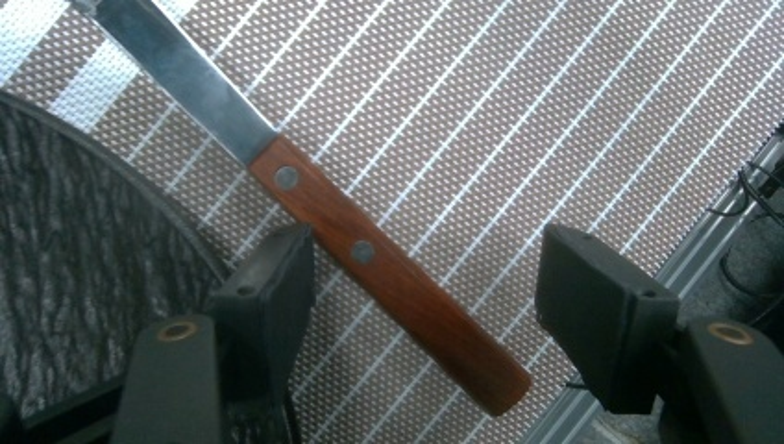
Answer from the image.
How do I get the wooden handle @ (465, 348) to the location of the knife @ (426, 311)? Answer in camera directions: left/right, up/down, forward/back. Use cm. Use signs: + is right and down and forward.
(-1.1, -1.1, -0.2)

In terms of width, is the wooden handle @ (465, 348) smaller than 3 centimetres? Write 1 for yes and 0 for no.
1

